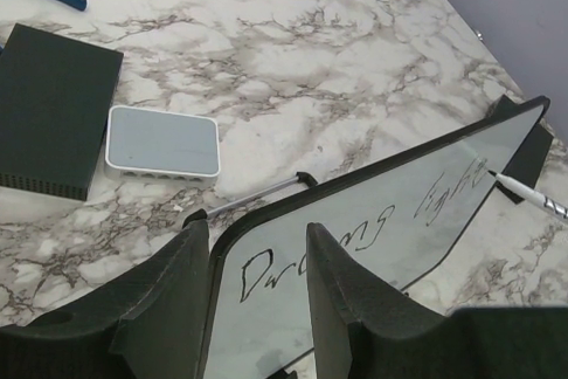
Does the right side of the frame lie nearer to the marker seen at x=521, y=190 than the left side does?
Options: yes | no
yes

With x increasing rightward, is the step dx from the image centre to the black box seen at x=35, y=128 positive?
Options: yes | no
no

Poking the whiteboard seen at x=399, y=211 so it moves away from the image's vertical centre line: right or left side?
Options: left | right
left

